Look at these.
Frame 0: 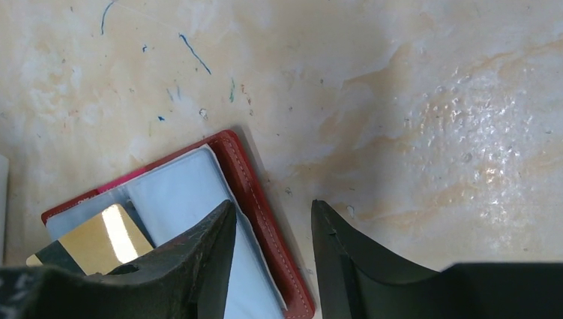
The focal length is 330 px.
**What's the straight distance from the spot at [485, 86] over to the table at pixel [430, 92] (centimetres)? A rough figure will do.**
about 2 cm

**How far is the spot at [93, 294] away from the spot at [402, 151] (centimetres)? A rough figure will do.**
about 12 cm

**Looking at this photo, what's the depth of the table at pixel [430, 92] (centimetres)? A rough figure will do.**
about 13 cm

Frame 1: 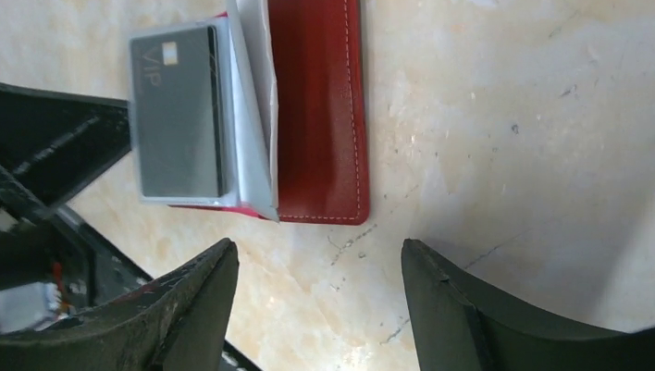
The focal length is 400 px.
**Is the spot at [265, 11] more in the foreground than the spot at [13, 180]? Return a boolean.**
true

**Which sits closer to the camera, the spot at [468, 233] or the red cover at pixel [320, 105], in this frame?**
the spot at [468, 233]

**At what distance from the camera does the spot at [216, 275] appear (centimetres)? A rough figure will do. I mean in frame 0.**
about 10 cm

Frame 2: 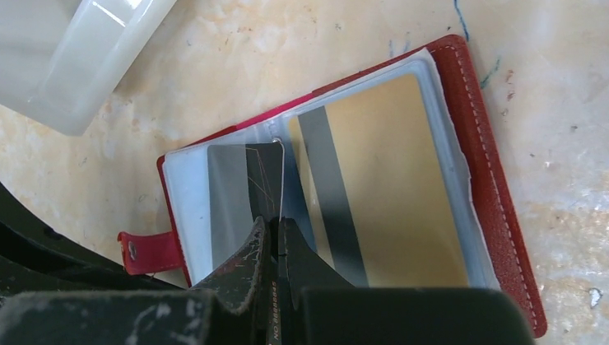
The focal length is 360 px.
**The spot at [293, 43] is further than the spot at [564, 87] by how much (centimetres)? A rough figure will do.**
about 4 cm

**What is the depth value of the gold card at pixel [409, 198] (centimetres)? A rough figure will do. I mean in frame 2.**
about 13 cm

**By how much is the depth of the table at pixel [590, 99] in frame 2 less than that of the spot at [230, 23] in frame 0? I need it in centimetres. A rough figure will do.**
4 cm

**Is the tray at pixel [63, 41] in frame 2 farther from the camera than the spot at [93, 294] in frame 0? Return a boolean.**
true

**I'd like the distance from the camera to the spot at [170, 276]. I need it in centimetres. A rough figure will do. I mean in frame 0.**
about 7 cm

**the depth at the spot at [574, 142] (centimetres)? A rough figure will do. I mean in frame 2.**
about 11 cm

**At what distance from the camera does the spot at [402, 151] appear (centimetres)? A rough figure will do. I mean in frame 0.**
about 13 cm

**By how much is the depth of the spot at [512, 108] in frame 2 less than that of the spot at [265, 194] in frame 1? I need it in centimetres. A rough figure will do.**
5 cm

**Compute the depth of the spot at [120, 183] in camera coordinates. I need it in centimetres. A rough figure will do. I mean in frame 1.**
about 32 cm

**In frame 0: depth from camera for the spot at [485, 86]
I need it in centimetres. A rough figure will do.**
about 12 cm

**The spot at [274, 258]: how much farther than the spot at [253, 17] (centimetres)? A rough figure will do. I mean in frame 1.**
about 4 cm

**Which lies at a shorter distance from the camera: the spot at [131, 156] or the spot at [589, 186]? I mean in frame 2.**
the spot at [589, 186]

